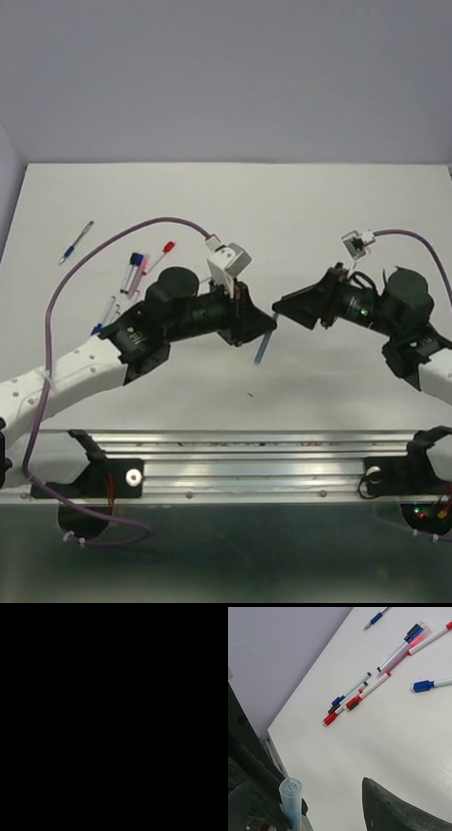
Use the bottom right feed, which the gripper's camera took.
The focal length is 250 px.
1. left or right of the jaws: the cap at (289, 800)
left
